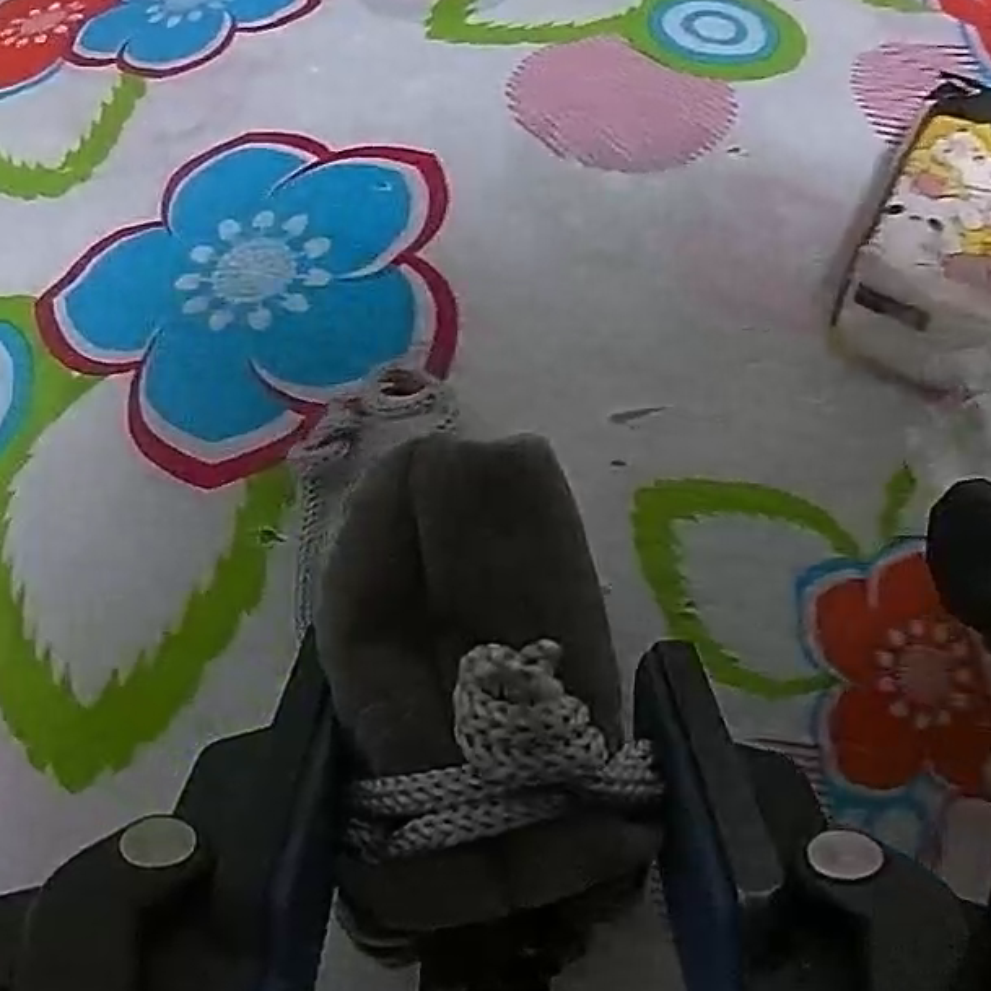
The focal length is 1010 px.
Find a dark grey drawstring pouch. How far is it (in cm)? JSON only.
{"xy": [485, 742], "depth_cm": 8.7}
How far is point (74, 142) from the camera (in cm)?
22.5
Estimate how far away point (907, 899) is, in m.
0.07
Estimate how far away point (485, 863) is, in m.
0.09
